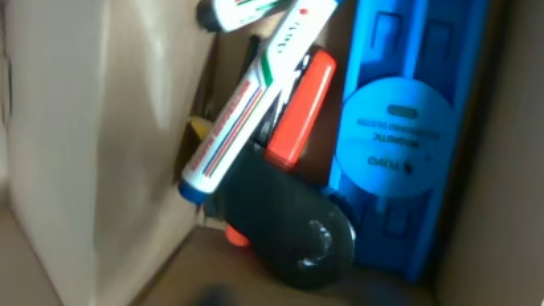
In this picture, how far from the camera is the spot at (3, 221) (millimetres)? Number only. 223
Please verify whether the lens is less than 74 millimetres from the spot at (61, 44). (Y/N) N
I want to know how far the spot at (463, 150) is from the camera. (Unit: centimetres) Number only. 20.4
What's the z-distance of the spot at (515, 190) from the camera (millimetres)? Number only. 150
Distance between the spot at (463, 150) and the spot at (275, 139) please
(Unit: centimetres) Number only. 9.1
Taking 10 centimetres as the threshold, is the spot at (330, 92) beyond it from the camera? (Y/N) Y
